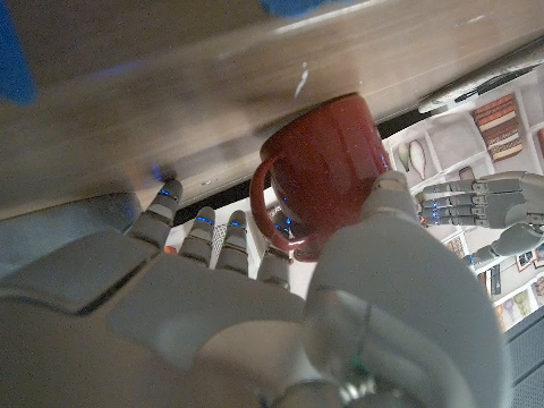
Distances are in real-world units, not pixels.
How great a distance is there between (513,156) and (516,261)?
0.36 m

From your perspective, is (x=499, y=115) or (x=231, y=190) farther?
(x=499, y=115)

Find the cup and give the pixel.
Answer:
(319,170)

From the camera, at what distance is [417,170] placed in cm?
85.5

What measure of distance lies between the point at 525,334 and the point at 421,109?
6.609 feet

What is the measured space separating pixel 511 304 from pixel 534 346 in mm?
1051

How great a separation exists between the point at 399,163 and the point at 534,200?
53.1cm

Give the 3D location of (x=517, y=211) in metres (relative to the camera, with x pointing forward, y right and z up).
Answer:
(0.335, 0.328, -0.010)

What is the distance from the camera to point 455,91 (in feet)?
1.29

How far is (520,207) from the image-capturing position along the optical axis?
332 millimetres

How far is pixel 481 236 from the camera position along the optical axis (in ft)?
2.96

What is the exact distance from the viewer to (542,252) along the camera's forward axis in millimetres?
945

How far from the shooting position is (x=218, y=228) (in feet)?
2.32

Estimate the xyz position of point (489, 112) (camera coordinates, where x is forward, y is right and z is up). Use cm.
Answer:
(91.7, 78.8, 30.5)

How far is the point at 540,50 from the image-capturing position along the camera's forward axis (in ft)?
0.94

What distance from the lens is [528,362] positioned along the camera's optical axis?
57.50 inches
